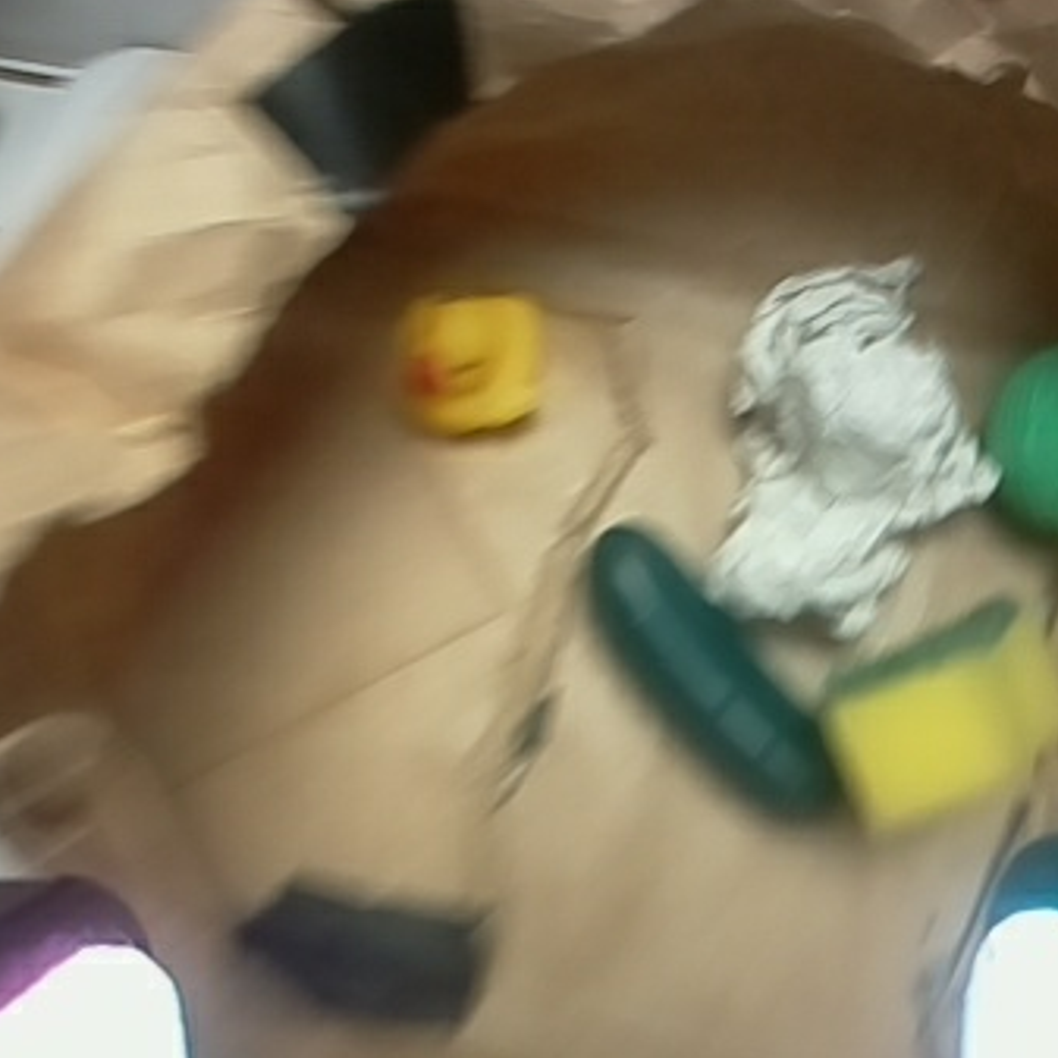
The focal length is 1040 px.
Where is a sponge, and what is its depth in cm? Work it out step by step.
Pixel: (940, 720)
Edges: (918, 640), (978, 795)
Apparent span = √((978 − 918)² + (795 − 640)²) = 166 px
True span ≈ 3.0 cm
Depth = focal length × true span ÷ apparent span = 1040 × 3.0 ÷ 166 = 18.8 cm
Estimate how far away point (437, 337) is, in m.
0.219
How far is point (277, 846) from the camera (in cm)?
22.5
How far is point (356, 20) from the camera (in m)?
0.170
